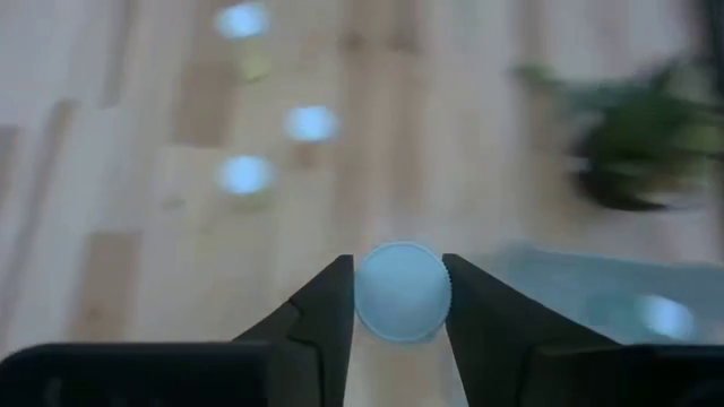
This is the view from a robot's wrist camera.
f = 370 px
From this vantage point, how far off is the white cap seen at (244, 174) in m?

0.241 meters

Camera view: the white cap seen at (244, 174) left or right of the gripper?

left

